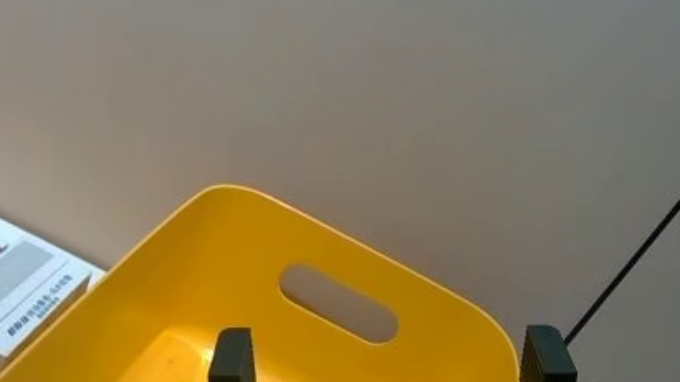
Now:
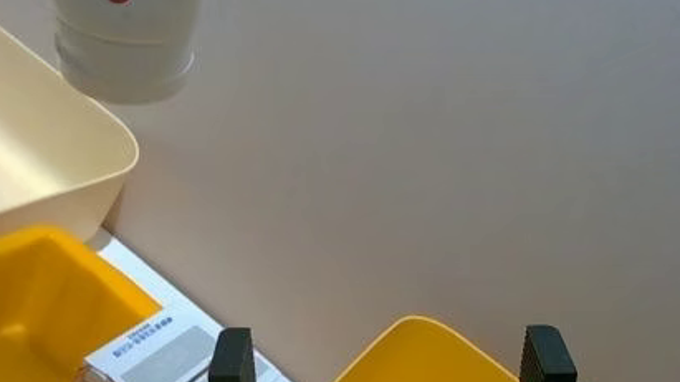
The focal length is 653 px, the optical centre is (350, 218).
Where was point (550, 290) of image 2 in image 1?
[350, 135]
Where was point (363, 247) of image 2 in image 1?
[162, 126]
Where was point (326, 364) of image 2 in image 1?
hidden
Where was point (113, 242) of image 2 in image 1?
out of view
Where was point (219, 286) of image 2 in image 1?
[27, 197]
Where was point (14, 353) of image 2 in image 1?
out of view
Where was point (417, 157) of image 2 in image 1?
[194, 20]
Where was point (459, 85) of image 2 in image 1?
out of view
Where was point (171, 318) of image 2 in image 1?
out of view
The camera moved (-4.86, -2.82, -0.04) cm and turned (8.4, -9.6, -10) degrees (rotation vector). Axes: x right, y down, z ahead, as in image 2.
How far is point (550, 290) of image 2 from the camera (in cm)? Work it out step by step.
Same point in image 1: (350, 135)
Lens distortion: small
Without the rotation = (350, 135) rotated by (-8.4, 9.6, 10) degrees = (466, 241)
Disparity in x = 466 - 550 = -84 px
Pixels from centre = 466 - 350 = 116 px
Depth = (focal length × move right - pixels from centre × move ahead) / disparity = (653 × (-4.86) - 116 × (-0.04)) / (-84) = (-3173.58 - (-4.64)) / (-84) = -3168.94 / (-84) = 37.7 cm
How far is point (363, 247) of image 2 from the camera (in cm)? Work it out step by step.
Same point in image 1: (162, 126)
Lens distortion: small
Without the rotation = (162, 126) rotated by (-8.4, 9.6, 10) degrees = (287, 203)
Disparity in x = 287 - 363 = -76 px
Pixels from centre = 287 - 350 = -63 px
Depth = (focal length × move right - pixels from centre × move ahead) / disparity = (653 × (-4.86) - (-63) × (-0.04)) / (-76) = (-3173.58 - 2.52) / (-76) = -3176.1 / (-76) = 41.8 cm
